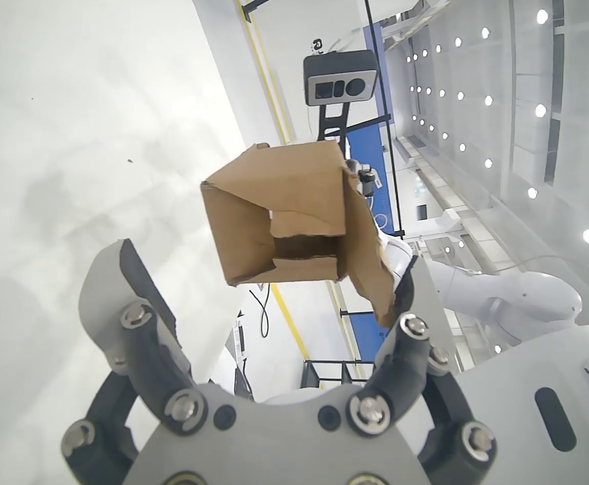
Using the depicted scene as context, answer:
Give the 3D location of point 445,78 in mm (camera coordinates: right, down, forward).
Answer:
(3552, -3875, 5735)

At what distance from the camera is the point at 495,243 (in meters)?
4.95

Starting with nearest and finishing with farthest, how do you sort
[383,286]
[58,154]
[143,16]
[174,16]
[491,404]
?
[383,286], [58,154], [491,404], [143,16], [174,16]

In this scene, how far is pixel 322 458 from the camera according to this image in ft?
0.16

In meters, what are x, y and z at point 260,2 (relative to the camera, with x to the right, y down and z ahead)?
(-0.323, -2.368, 2.286)

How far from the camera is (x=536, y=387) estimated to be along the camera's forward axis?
279mm

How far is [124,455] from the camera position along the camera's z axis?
5.7cm

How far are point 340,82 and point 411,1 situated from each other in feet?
18.51

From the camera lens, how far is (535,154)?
4083mm

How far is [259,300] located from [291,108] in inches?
87.41

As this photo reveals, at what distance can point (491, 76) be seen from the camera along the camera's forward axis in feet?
14.83

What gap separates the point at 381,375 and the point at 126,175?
34.9cm

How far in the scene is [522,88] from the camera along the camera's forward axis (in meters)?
3.98

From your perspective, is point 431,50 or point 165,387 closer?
point 165,387

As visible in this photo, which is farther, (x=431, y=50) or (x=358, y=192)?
(x=431, y=50)

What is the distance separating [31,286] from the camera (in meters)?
0.19

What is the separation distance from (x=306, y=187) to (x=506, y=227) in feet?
20.67

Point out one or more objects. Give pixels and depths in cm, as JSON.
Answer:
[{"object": "carton", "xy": [285, 215], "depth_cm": 14.2}]
